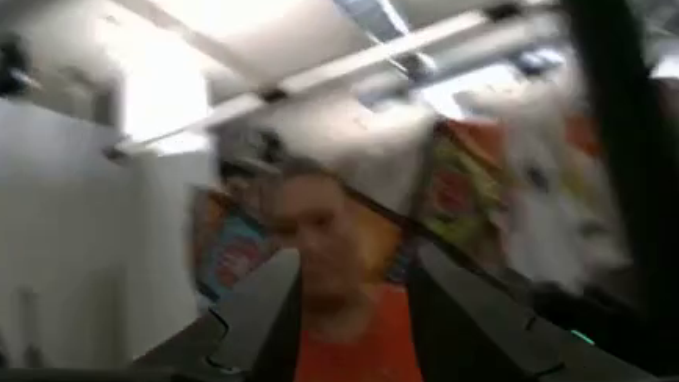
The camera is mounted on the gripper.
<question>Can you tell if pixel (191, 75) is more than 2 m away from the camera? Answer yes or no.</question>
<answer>Yes</answer>
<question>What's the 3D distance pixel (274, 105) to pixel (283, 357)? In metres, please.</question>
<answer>Roughly 2.66 m</answer>
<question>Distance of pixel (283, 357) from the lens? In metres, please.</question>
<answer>Roughly 0.08 m</answer>
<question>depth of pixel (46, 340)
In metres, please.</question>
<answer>Roughly 2.89 m</answer>
